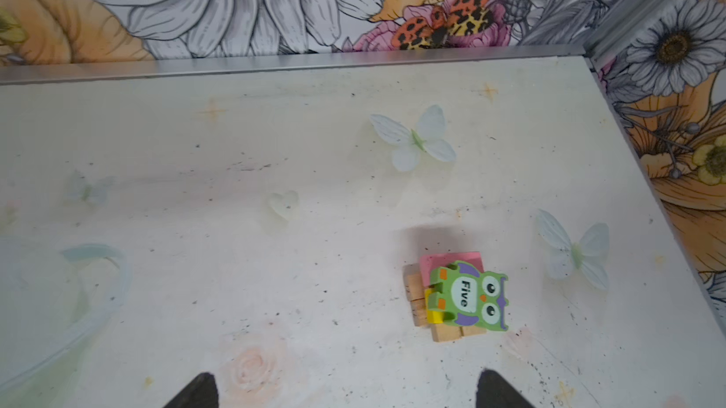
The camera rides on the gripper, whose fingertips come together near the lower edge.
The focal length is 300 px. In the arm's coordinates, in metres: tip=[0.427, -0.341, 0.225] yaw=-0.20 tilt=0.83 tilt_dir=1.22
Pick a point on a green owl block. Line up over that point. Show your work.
Green owl block: pixel (466, 292)
Going straight down, the gripper lands at: (311, 358)
Gap right in the image ≈ 0.133 m
Gap up in the image ≈ 0.052 m
Image right, in the arm's axes = (cos(yaw), sin(yaw)) = (cos(-0.20), sin(-0.20)) = (0.980, -0.199)
Image up, in the arm's axes = (-sin(yaw), cos(yaw)) = (0.199, 0.980)
Move = gap right · image right + gap up · image up = 0.133 · (0.980, -0.199) + 0.052 · (0.199, 0.980) = (0.141, 0.024) m
Target = tip + move = (0.427, -0.341) + (0.141, 0.024) = (0.568, -0.317) m
Length of the move = √(0.141² + 0.024²) = 0.143 m
Lined up already (within 0.02 m)? 0.143 ≥ 0.02, so no
